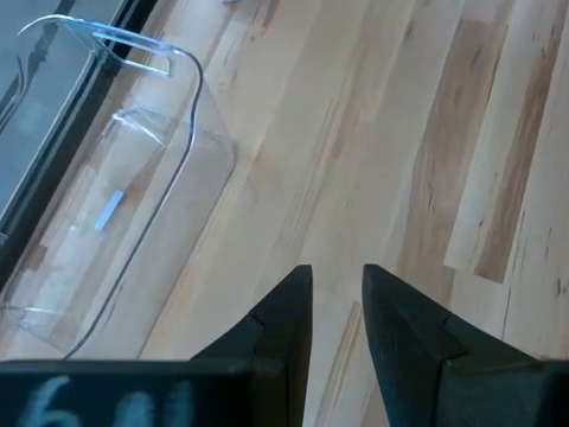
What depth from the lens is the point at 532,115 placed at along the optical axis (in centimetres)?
30.8

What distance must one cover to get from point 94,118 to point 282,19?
21.9 centimetres

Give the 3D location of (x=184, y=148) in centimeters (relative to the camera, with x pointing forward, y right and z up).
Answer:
(37.1, -9.5, 6.1)

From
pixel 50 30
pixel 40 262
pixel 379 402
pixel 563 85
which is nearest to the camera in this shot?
pixel 379 402

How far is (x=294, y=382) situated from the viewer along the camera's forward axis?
6.5 cm

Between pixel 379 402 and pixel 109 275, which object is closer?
pixel 379 402

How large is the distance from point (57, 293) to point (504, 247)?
1.247 ft

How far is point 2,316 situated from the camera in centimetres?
35.8

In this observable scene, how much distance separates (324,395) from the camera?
0.279 meters

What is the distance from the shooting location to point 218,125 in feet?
1.216

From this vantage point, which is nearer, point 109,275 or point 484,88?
point 484,88

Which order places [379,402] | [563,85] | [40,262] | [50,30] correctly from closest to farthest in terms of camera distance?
[379,402] < [563,85] < [40,262] < [50,30]

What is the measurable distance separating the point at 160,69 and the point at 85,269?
0.702 feet

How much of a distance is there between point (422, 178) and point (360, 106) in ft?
0.289

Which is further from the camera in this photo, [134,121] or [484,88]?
[134,121]

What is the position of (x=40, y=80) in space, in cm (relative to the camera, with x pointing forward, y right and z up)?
(42.8, -26.3, 14.4)

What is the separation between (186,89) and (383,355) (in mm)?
364

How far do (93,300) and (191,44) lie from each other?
0.271m

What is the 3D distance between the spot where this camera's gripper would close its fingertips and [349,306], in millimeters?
196

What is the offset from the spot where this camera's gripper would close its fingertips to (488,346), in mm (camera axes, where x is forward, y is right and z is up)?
(-48, 17, -2)

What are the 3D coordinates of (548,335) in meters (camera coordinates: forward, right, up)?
(0.258, 0.186, -0.086)

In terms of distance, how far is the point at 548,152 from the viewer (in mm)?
296

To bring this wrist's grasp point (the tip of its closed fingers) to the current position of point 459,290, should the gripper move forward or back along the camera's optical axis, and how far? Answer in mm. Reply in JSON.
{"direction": "forward", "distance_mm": 172}

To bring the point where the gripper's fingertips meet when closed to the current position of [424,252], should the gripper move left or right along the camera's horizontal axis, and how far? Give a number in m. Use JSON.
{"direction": "right", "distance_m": 0.094}

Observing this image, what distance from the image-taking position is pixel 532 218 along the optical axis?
28.4 centimetres

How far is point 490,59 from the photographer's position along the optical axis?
331mm

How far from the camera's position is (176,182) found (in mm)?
362
